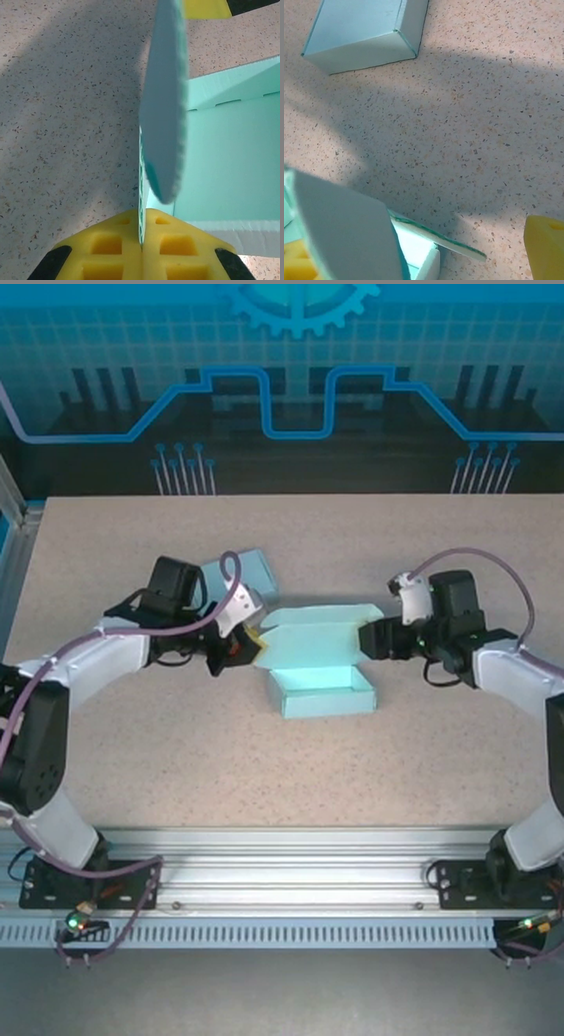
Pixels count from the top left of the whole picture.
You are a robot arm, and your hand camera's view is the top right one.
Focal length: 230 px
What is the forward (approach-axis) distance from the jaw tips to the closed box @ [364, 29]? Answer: Looks like 0.215 meters.
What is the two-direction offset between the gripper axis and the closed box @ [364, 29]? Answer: Needs 0.101 meters to the left and 0.073 meters up to point at the closed box @ [364, 29].
